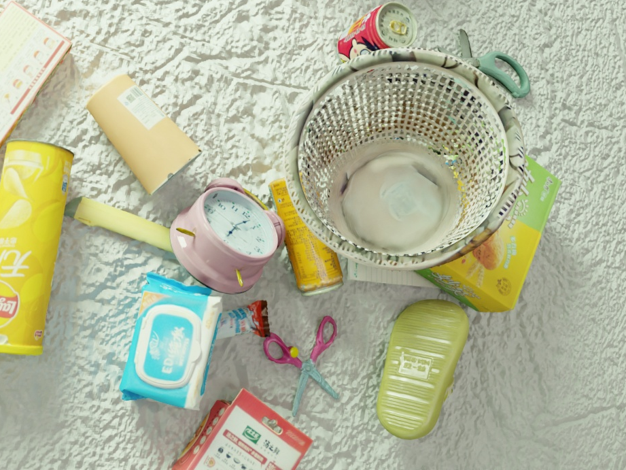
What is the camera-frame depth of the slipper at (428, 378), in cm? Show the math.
Opposite edges: (440, 299), (397, 437)
Real size across the view ~ 18.6 cm
Size in the image = sqrt((440 - 397)**2 + (437 - 299)**2) = 145 px
Focal length ~ 620 px
Depth = focal length * real size / size in the image = 620 * 18.6 / 145 = 79.5 cm
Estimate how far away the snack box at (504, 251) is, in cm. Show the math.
Opposite edges: (559, 180), (450, 295)
Real size across the view ~ 21.2 cm
Size in the image = sqrt((559 - 450)**2 + (295 - 180)**2) = 158 px
Depth = focal length * real size / size in the image = 620 * 21.2 / 158 = 83.2 cm
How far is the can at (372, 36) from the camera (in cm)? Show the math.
Opposite edges: (337, 43), (417, 23)
Real size across the view ~ 10.6 cm
Size in the image = sqrt((417 - 337)**2 + (43 - 23)**2) = 82 px
Depth = focal length * real size / size in the image = 620 * 10.6 / 82 = 80.1 cm
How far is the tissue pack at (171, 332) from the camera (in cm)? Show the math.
Opposite edges: (186, 285), (158, 402)
Real size across the view ~ 13.1 cm
Size in the image = sqrt((186 - 158)**2 + (402 - 285)**2) = 120 px
Depth = focal length * real size / size in the image = 620 * 13.1 / 120 = 67.7 cm
